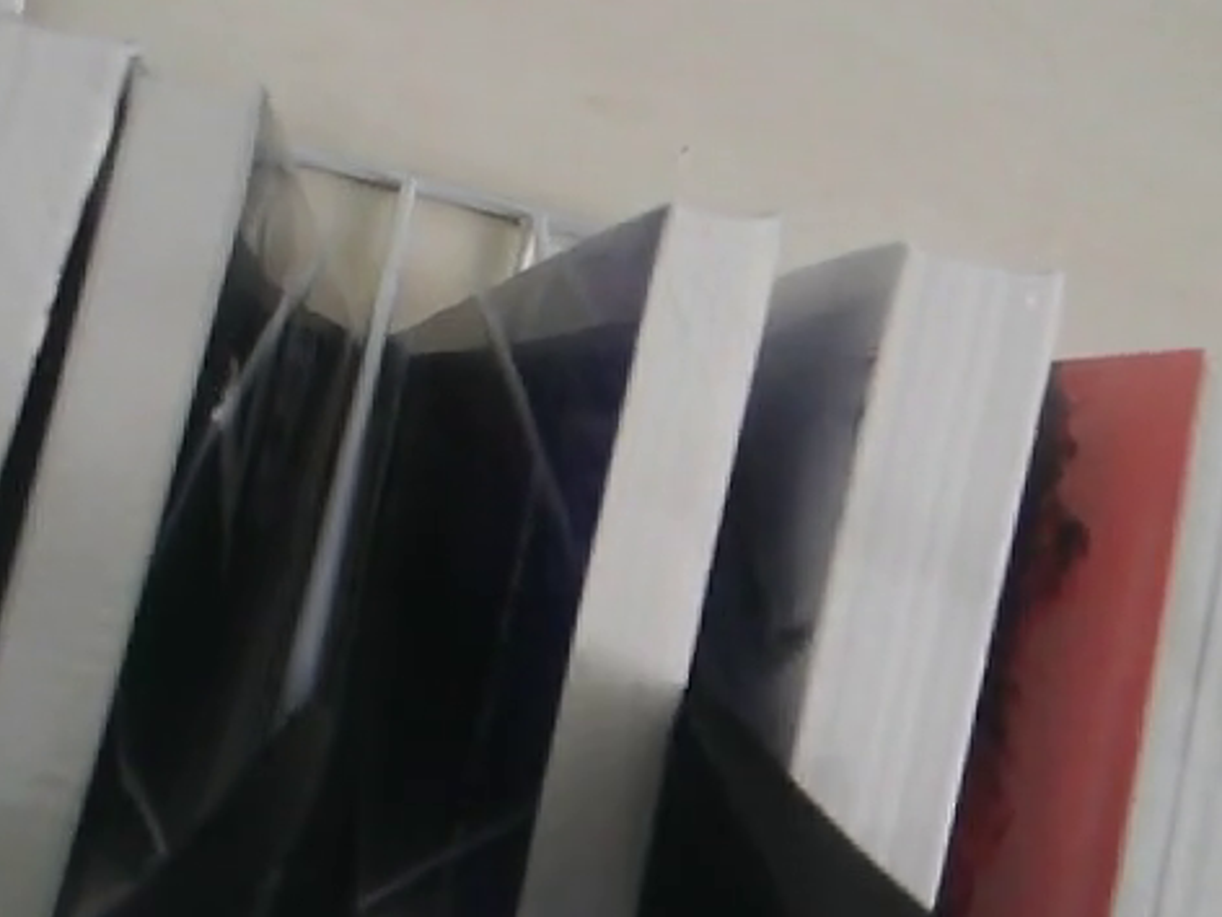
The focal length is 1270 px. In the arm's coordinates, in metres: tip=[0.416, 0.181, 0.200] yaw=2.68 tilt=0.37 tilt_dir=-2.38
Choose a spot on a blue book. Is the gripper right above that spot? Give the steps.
Blue book: at (645, 553)
Spot straight below the gripper: (518, 799)
Error right in the image ~ 0.012 m
Error up in the image ~ 0.023 m
Image right, in the arm's axes = (cos(yaw), sin(yaw)) = (cos(2.68), sin(2.68)) = (-0.895, 0.445)
Image up, in the arm's axes = (-sin(yaw), cos(yaw)) = (-0.445, -0.895)
Move = error right * image right + error up * image up = 0.012 * (-0.895, 0.445) + 0.023 * (-0.445, -0.895) = (-0.021, -0.015) m
Goal = tip + move = (0.416, 0.181) + (-0.021, -0.015) = (0.395, 0.166) m
Distance to move = sqrt((-0.021)**2 + (-0.015)**2) = 0.026 m
Lined up (within 0.02 m)? 0.026 >= 0.02, so no
